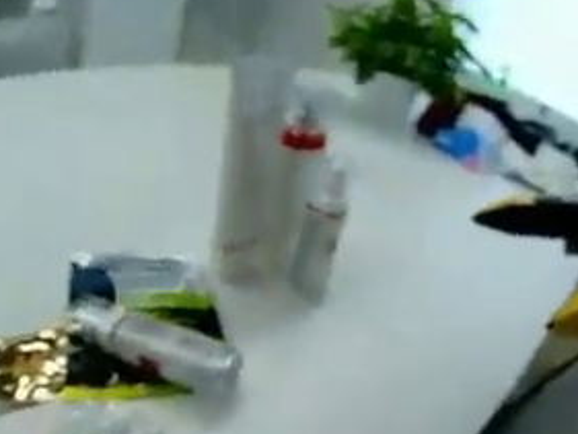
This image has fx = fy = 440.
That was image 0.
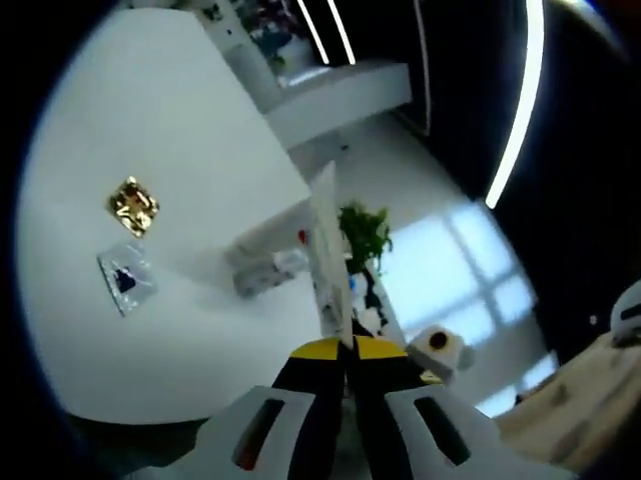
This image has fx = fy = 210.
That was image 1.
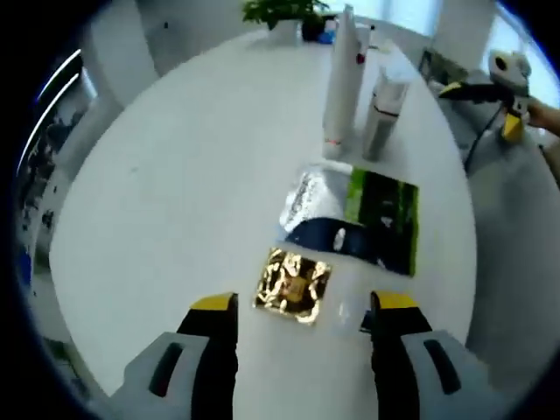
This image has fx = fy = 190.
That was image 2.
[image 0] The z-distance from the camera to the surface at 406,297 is 41.6 cm.
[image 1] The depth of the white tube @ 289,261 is 29.8 cm.
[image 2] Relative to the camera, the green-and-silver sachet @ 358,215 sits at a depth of 19.5 cm.
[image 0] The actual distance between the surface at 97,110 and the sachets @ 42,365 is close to 60.9 cm.
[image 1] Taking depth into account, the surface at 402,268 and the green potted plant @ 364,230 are 144.3 cm apart.
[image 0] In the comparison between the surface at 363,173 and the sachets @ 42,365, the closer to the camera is the sachets @ 42,365.
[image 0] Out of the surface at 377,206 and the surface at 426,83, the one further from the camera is the surface at 426,83.
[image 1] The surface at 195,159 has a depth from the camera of 30.4 cm.
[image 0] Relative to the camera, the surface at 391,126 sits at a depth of 106.0 cm.
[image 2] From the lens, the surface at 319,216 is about 19.7 cm away.
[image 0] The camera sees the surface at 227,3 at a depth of 312.0 cm.
